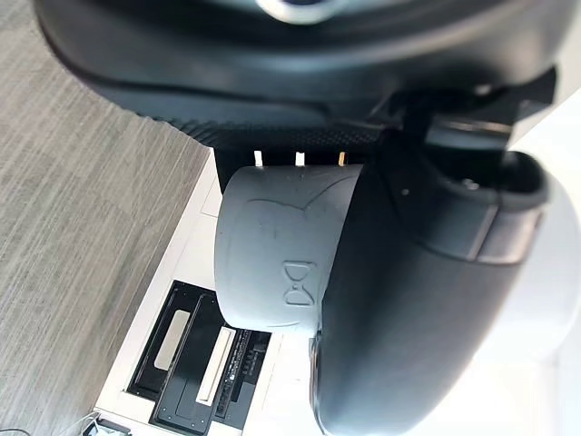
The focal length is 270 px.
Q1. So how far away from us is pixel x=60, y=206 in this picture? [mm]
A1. 899 mm

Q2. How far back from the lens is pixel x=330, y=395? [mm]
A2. 68 mm

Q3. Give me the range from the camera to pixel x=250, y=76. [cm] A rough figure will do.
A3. 5 cm

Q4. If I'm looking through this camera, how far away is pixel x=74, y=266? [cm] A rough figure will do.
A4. 102 cm

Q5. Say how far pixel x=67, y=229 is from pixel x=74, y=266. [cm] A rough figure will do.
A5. 16 cm

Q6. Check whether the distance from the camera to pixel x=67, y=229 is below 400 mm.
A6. no

